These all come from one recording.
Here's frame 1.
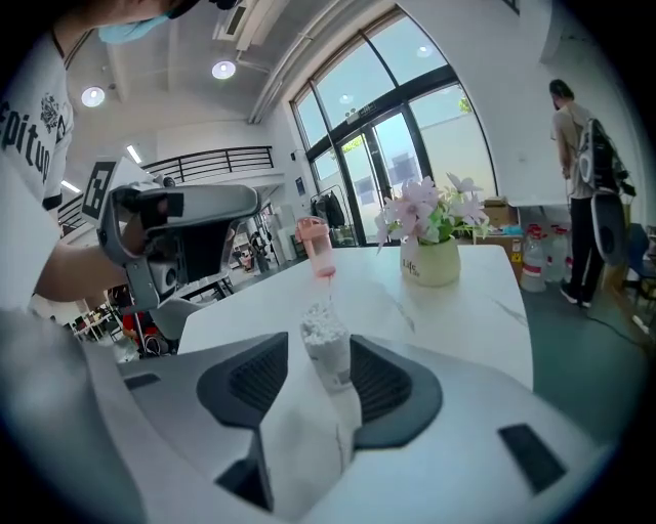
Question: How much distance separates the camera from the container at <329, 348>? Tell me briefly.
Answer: Close to 0.11 m.

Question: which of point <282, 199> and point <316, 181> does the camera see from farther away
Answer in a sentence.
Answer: Point <282, 199> sits farther back.

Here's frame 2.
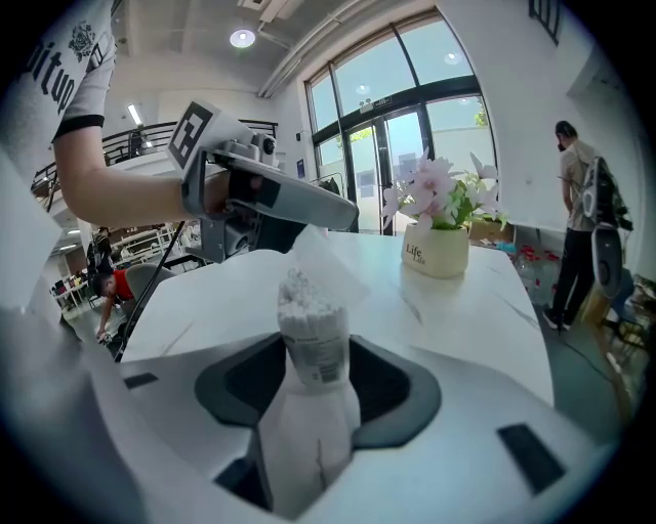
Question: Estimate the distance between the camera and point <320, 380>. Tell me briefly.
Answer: 0.09 m or so.

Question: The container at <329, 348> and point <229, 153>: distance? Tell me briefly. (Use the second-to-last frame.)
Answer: Best guess: 5.17 m.

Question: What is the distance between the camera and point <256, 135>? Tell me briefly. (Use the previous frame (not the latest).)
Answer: 3.77 m from the camera.

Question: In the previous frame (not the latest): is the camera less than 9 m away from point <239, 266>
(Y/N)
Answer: Y

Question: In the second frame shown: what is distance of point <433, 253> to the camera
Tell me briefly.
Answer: Around 0.21 m.

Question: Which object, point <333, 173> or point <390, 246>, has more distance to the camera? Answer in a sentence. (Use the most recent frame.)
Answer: My answer is point <333, 173>.

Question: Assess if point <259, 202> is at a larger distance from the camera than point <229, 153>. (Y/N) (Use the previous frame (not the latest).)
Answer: N

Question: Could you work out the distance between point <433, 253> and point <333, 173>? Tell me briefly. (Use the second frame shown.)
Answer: Around 3.59 m, point to point.

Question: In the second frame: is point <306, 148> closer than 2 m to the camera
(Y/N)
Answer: N

